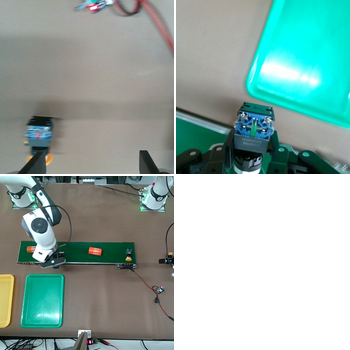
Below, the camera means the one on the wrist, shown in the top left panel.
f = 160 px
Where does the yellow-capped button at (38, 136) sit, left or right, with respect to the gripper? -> Left, judging by the image.
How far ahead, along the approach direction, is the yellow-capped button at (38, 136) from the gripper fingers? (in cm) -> 8.0 centimetres in the pointing direction.
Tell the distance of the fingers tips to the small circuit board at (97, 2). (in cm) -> Something like 18.1 centimetres.
